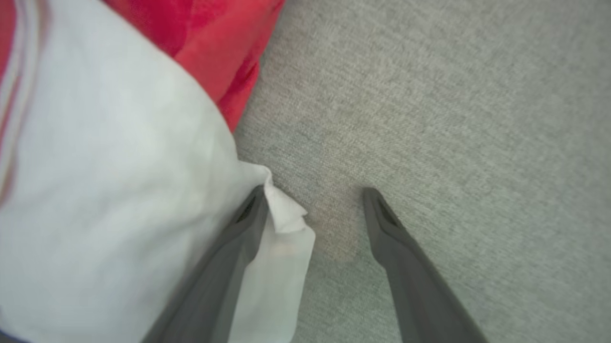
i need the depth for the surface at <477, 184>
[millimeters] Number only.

93

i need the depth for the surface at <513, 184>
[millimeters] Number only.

93

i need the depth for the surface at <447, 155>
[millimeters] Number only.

92

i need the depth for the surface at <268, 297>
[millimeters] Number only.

98

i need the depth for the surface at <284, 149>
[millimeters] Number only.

94

